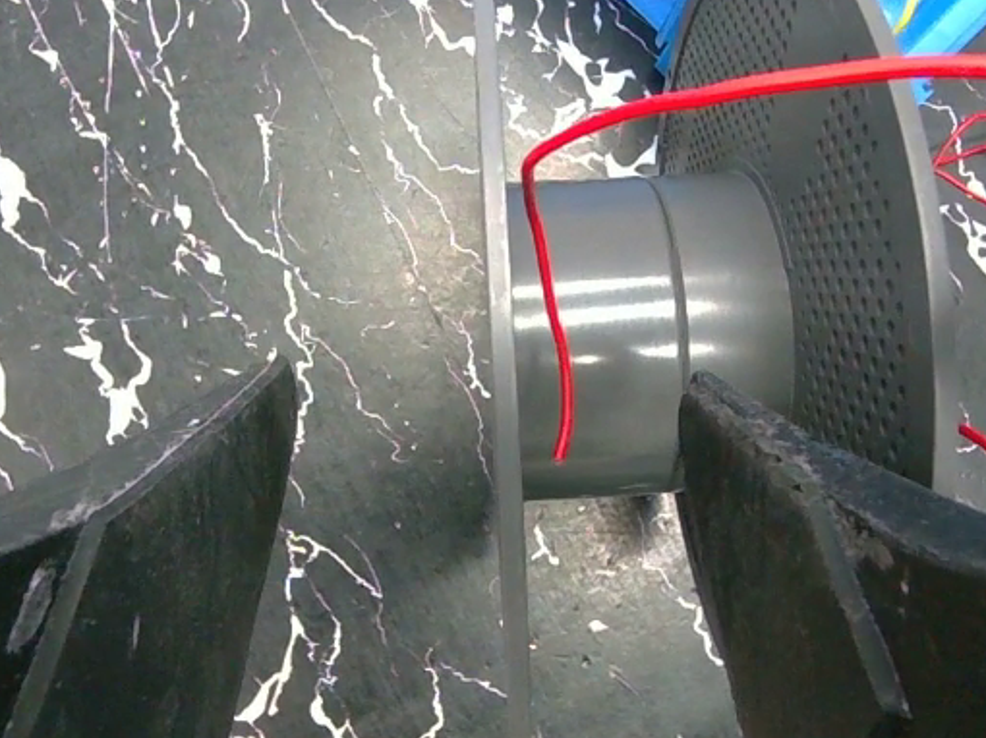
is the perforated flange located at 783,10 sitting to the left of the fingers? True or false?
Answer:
False
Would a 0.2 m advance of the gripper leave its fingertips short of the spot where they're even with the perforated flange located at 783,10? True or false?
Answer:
False
